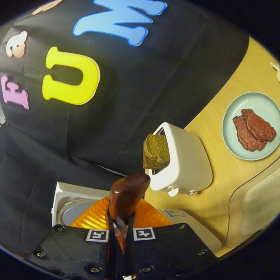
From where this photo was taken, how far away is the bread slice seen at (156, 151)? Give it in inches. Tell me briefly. That's 13.2in.
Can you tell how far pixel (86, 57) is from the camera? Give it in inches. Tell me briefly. I'd say 13.3in.
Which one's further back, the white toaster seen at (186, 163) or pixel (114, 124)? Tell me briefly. Pixel (114, 124), by depth.
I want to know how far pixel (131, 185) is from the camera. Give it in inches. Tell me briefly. It's 3.2in away.
